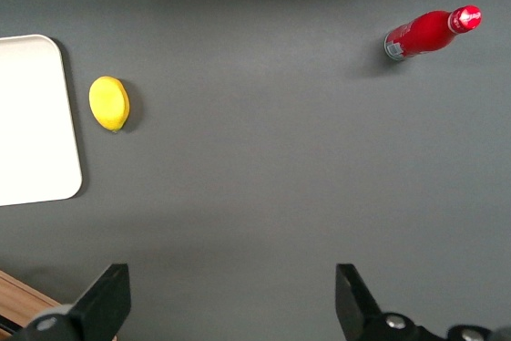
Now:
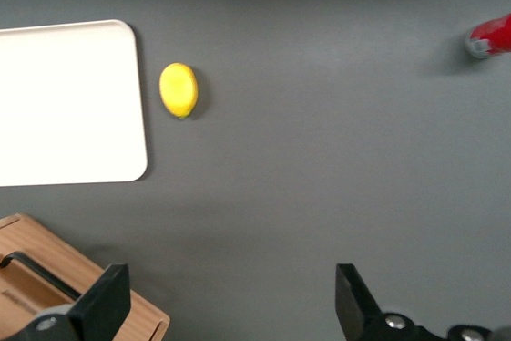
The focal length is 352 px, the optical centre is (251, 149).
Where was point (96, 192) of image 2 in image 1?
[29, 213]
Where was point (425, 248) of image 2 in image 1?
[362, 242]
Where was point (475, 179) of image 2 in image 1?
[402, 173]
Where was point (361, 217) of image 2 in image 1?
[300, 217]
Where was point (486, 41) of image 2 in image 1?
[399, 44]
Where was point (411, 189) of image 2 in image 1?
[344, 187]
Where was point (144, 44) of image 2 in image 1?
[70, 58]
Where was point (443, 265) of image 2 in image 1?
[379, 257]
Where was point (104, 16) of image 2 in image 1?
[26, 31]
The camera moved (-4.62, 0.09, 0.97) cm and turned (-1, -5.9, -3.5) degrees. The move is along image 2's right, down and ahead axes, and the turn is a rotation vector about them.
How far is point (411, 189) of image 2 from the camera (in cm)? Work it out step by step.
Same point in image 1: (344, 187)
Lens distortion: small
Corrected for the turn = (344, 187) rotated by (1, 5.9, 3.5) degrees = (381, 189)
Parallax in x = 381 - 411 = -30 px
Pixels from centre = 381 - 251 = 130 px
Depth = (focal length * move right - pixels from centre * move ahead) / parallax = (352 * (-4.62) - 130 * 0.97) / (-30) = (-1626.24 - 126.1) / (-30) = -1752.34 / (-30) = 58.4 cm
